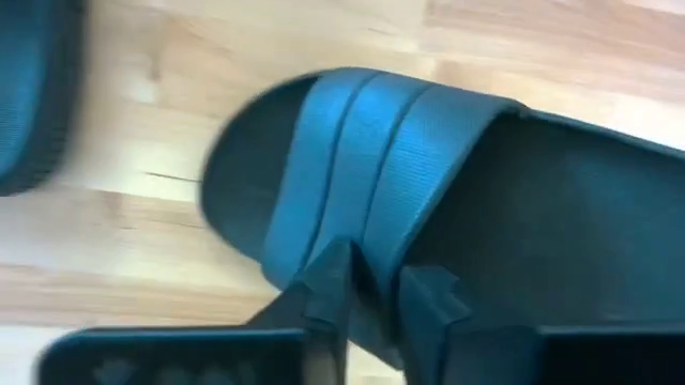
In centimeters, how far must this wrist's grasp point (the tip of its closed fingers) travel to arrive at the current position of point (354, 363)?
11.5

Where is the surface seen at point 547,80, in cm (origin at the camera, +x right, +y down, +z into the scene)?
(10.5, -5.7, 17.5)

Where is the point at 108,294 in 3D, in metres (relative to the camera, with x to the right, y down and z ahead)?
(-0.119, 0.053, 0.176)

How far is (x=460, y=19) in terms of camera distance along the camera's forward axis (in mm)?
166

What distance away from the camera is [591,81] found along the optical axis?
0.18 m

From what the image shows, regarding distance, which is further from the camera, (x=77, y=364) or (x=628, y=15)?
(x=628, y=15)

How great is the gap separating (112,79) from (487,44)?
17.9cm

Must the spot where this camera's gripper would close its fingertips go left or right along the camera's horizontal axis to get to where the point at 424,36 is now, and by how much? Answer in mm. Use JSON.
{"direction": "right", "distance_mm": 30}

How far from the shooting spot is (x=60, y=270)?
0.17m

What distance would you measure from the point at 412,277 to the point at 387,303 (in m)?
0.02

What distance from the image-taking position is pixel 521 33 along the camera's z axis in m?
0.17

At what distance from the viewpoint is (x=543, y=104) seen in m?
0.18

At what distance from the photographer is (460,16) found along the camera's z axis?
0.17 metres

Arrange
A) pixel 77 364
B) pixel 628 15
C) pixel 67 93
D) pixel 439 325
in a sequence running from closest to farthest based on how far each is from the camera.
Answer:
pixel 77 364 < pixel 439 325 < pixel 67 93 < pixel 628 15

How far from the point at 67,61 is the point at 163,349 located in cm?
16.6

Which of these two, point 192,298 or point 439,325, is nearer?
point 439,325

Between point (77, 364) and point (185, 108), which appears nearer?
point (77, 364)

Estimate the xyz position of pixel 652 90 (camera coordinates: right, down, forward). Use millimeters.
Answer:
(164, -54, 181)

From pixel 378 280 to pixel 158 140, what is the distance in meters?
0.13

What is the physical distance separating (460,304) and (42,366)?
0.198ft

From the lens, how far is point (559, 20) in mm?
170

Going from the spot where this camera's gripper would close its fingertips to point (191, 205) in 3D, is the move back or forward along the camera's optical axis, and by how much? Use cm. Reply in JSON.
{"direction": "forward", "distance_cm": 6.2}

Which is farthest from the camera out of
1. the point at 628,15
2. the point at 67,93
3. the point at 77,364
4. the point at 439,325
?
the point at 628,15

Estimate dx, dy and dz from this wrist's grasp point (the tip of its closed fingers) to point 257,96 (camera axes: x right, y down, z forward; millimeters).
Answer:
(-48, -62, 49)

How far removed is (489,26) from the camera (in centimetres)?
16.8

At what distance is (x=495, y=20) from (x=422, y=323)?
0.16 meters

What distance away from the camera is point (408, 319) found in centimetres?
8.0
